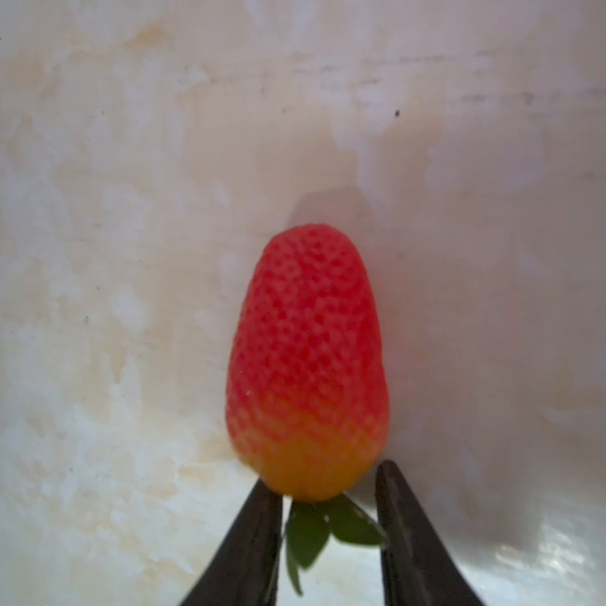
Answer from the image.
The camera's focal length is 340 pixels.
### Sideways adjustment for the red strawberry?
About 0.005m to the left.

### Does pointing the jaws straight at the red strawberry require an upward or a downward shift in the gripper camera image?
Up from the camera's view.

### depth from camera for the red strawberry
It's roughly 0.071m from the lens.

